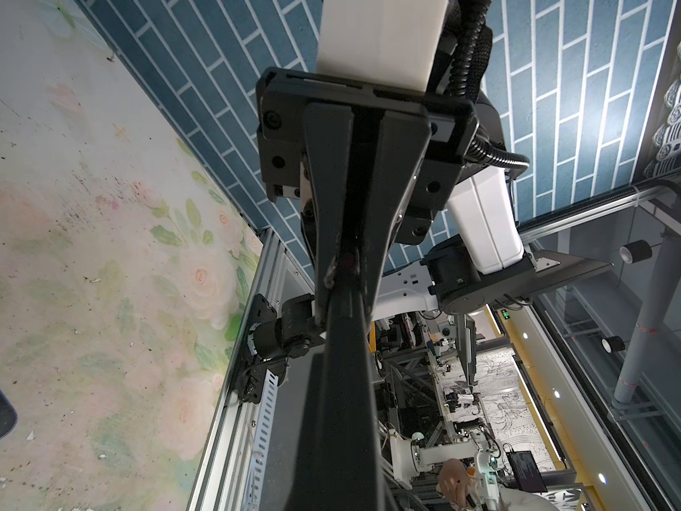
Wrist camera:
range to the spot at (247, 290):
22.7 inches
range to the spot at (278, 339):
19.6 inches
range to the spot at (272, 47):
20.7 inches
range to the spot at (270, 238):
28.9 inches
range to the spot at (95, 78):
16.7 inches
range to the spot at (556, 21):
20.0 inches
